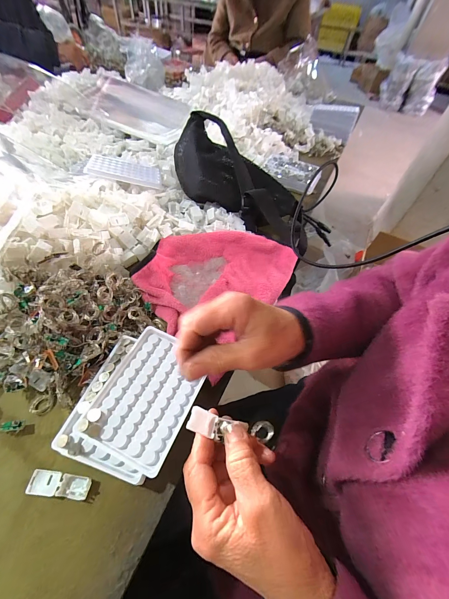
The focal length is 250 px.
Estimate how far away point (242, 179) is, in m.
0.447
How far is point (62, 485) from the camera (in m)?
0.239
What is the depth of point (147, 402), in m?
0.268
